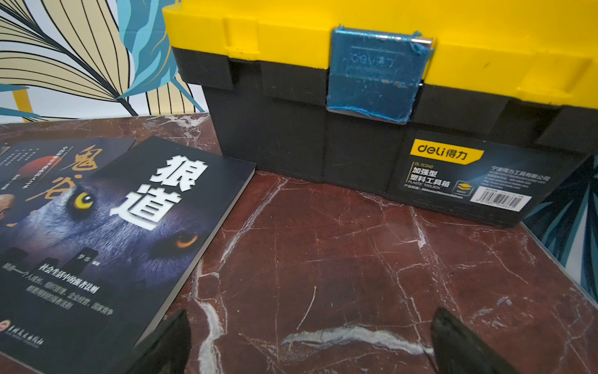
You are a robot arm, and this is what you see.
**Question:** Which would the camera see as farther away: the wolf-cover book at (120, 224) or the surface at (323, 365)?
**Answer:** The wolf-cover book at (120, 224).

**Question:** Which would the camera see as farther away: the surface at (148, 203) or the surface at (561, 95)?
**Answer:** The surface at (148, 203).

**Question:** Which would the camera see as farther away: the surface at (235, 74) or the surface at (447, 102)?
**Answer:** The surface at (235, 74).

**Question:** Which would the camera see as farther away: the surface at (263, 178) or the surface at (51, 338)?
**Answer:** The surface at (263, 178).

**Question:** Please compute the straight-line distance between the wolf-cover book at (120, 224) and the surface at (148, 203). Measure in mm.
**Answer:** ~28 millimeters.

